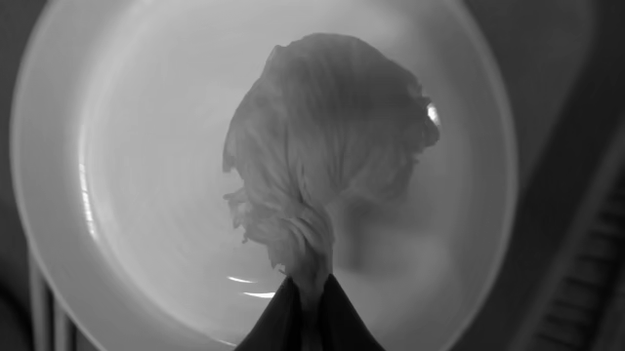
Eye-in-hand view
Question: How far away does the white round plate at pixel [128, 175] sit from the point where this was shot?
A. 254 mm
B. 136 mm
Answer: B. 136 mm

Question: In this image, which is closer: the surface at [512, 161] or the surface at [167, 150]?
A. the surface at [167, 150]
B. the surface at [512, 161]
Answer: B. the surface at [512, 161]

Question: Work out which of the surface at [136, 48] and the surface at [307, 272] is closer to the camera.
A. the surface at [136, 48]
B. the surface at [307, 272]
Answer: B. the surface at [307, 272]

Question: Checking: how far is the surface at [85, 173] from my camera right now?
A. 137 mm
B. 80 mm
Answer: A. 137 mm

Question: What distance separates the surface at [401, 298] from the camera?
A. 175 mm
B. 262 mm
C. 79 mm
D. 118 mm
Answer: D. 118 mm

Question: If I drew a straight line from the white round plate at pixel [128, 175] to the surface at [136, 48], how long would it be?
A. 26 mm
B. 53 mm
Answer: B. 53 mm

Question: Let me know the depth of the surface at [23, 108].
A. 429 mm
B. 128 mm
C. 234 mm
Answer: B. 128 mm

